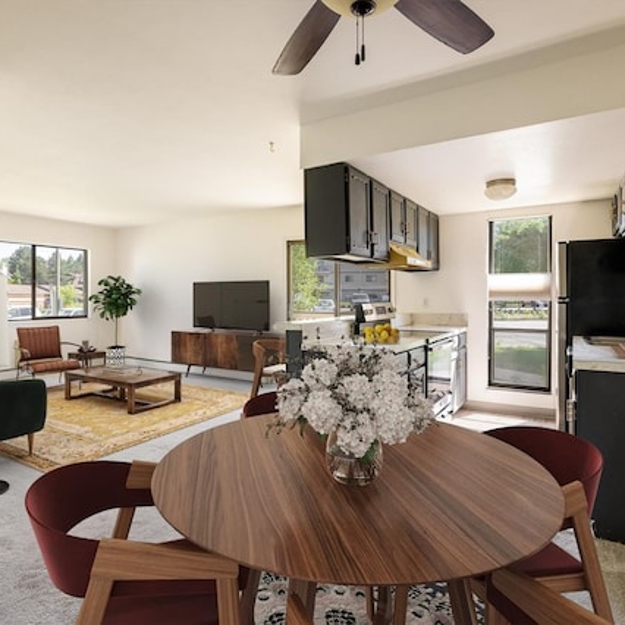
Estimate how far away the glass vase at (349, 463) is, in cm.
129.1
